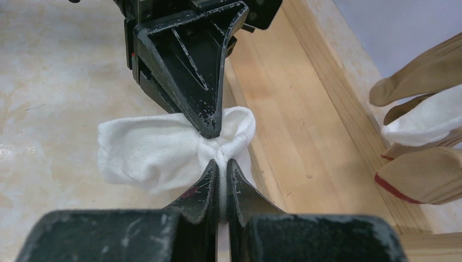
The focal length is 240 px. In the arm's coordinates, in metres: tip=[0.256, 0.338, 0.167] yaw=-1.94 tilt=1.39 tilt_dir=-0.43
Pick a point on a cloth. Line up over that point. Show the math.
Cloth: at (222, 165)
Spot straight below the gripper: (224, 165)
Error right in the image ≈ -0.006 m
Error up in the image ≈ -0.007 m
Image right, in the arm's axes = (cos(yaw), sin(yaw)) = (cos(-1.94), sin(-1.94)) = (-0.361, -0.933)
Image up, in the arm's axes = (-sin(yaw), cos(yaw)) = (0.933, -0.361)
Move = error right × image right + error up × image up = -0.006 × (-0.361, -0.933) + (-0.007) × (0.933, -0.361) = (-0.004, 0.008) m
New position = tip + move = (0.256, 0.338) + (-0.004, 0.008) = (0.252, 0.346) m
Distance to move = √((-0.004)² + 0.008²) = 0.009 m
Already lined up (within 0.02 m)? 0.009 < 0.02, so yes
